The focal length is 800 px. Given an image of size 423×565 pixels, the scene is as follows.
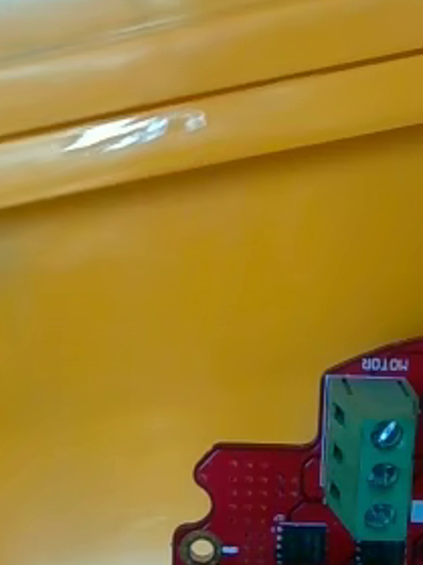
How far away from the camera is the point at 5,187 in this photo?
0.610 feet

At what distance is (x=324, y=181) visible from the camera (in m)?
0.246

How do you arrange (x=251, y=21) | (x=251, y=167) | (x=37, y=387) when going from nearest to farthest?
(x=251, y=21)
(x=251, y=167)
(x=37, y=387)

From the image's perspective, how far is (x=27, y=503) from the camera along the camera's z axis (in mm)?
286

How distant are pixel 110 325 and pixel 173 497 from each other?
6.7 centimetres

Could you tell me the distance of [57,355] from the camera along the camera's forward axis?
0.882 feet

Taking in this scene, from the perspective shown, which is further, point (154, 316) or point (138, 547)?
point (138, 547)

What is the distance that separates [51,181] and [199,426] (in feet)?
0.389

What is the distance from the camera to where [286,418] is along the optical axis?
10.64 inches

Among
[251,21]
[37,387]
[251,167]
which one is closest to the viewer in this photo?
[251,21]

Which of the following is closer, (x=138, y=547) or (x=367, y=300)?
(x=367, y=300)

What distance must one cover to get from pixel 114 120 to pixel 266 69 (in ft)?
0.118

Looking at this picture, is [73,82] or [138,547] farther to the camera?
[138,547]

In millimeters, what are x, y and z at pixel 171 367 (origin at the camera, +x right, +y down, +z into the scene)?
(-13, 28, 267)

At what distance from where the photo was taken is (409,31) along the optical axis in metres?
0.171

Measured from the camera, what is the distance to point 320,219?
0.819 ft

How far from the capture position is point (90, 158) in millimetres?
183

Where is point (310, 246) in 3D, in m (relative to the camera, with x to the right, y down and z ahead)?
(0.032, -0.012, 0.252)

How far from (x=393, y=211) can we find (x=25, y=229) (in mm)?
117

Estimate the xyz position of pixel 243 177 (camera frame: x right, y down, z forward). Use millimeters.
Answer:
(10, -33, 247)

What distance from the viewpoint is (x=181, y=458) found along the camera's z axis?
0.910 ft

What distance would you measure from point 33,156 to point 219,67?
47mm

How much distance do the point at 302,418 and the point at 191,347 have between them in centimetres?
4.5
